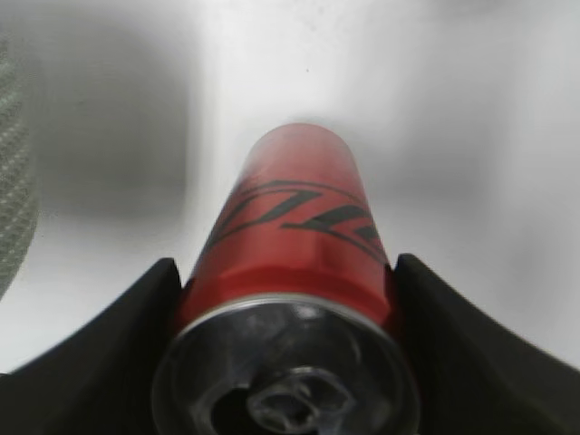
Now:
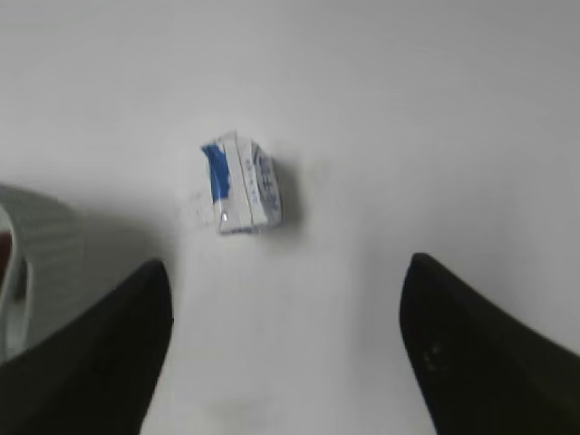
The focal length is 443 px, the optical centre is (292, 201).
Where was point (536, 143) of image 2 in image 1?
out of view
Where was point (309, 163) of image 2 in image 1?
out of view
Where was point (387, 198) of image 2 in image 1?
out of view
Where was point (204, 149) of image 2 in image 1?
out of view
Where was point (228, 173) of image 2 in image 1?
out of view
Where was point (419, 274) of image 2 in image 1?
on the gripper
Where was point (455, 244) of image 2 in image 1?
out of view
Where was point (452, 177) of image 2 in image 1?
out of view
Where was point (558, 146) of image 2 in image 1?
out of view
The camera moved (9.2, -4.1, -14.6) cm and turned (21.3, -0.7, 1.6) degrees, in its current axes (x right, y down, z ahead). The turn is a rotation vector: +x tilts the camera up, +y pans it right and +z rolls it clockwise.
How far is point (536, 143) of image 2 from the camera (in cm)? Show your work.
In image 1: out of view, so can't triangulate
Estimated depth ≈ 38.4 cm
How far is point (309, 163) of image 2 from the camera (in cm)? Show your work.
In image 1: out of view, so can't triangulate
Estimated depth ≈ 39.5 cm
